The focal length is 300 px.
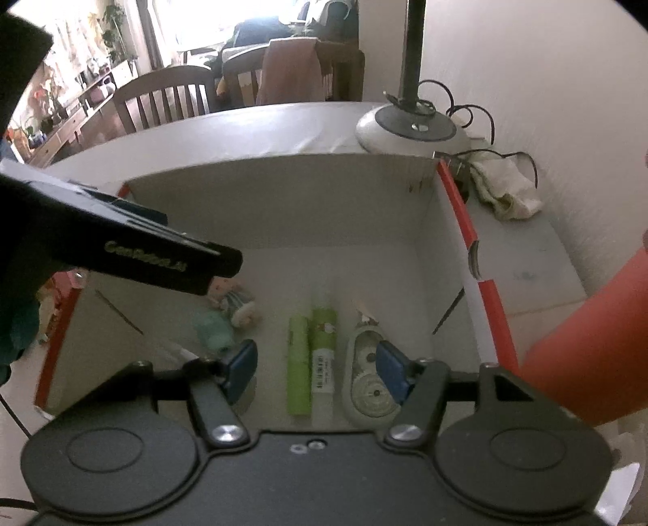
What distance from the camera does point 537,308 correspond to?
0.252 meters

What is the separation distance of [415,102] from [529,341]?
1.298 ft

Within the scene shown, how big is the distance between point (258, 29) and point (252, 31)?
0.057 m

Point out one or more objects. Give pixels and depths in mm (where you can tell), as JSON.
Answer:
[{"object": "crumpled cloth", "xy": [506, 189], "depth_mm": 336}, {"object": "doll", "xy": [234, 303], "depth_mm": 246}, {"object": "correction tape", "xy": [371, 380]}, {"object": "red sleeve", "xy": [587, 344]}]

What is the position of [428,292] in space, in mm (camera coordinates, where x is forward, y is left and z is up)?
(257, -98, -15)

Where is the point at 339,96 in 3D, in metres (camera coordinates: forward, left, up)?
(0.899, -0.074, 0.608)

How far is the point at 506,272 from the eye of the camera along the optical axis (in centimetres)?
28.0

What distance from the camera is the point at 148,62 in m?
3.319

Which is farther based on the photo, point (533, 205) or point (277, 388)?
point (533, 205)

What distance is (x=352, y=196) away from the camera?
9.95 inches

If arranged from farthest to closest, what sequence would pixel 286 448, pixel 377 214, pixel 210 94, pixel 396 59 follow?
1. pixel 396 59
2. pixel 210 94
3. pixel 377 214
4. pixel 286 448

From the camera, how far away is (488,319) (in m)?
0.145

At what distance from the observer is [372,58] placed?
1591mm

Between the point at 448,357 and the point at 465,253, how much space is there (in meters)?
0.080

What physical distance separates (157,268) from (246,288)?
17.3 centimetres

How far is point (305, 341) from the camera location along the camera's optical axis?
235 millimetres

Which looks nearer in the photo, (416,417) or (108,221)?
(416,417)

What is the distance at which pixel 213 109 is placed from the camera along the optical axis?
0.832 m
